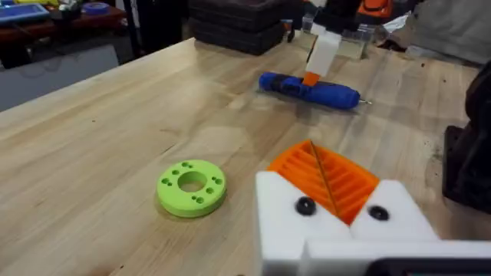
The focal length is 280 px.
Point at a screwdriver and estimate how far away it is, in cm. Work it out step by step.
Location: (333, 95)
Opposite edges: (259, 80), (371, 103)
Size in the image = √((371 - 259)² + (103 - 80)²) = 114 px
Physical size ≈ 23.9 cm
Distance = focal length × physical size / size in the image = 280 × 23.9 / 114 = 58.7 cm
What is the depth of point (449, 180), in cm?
40.5
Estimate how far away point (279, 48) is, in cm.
84.0
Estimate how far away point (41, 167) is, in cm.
40.2
